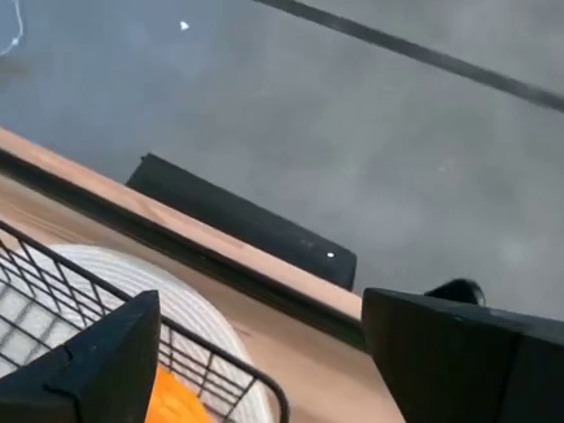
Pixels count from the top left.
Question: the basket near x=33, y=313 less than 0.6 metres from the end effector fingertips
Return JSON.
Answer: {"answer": true}

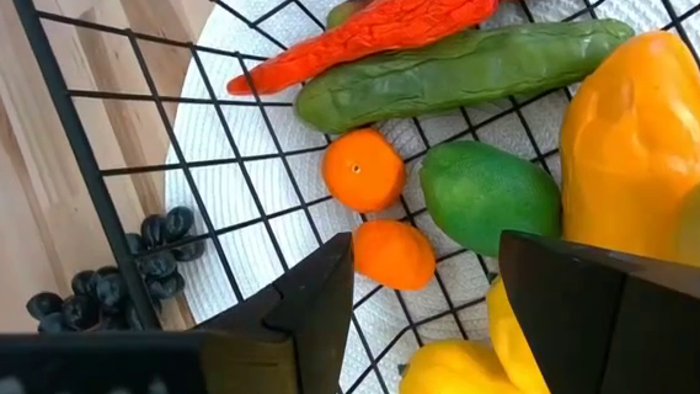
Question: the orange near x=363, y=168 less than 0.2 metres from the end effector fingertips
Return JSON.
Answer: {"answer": true}

